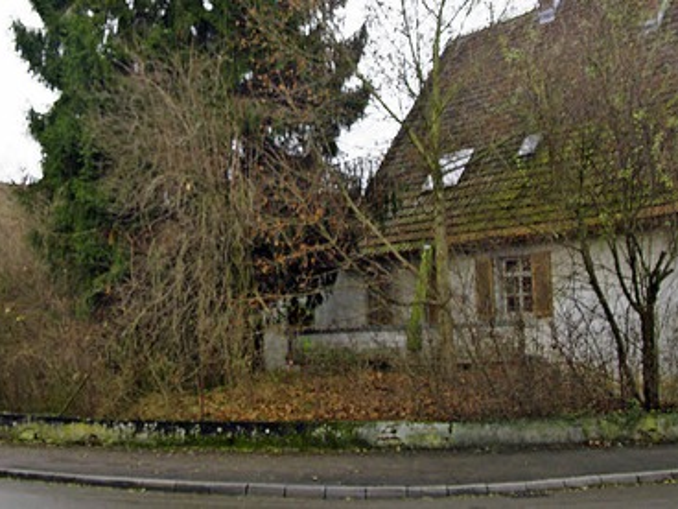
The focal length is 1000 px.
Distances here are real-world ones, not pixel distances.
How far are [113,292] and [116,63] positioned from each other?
4.33 m

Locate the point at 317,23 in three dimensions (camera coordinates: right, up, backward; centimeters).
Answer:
(-37, 401, -1727)

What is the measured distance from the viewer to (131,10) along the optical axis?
1868 cm

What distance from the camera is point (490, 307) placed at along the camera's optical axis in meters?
17.1

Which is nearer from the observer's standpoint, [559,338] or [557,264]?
[559,338]

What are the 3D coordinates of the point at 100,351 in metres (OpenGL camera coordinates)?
(-3.87, -1.57, -15.99)

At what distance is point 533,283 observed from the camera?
20415 millimetres

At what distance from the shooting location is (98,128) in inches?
689

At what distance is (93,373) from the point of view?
52.1 feet

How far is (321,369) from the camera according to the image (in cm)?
1729

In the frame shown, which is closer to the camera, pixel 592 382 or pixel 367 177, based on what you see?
pixel 592 382

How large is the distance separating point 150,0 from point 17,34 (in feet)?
9.23

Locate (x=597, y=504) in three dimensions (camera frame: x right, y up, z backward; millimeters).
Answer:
(2765, -2673, -10848)

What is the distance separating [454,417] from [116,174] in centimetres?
707

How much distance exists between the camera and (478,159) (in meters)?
18.5

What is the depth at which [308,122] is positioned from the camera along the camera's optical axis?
58.6 feet

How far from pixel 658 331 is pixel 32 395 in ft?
35.1

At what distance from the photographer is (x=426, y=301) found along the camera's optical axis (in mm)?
16752

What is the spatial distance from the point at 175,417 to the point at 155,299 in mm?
1930

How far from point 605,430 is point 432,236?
273 inches
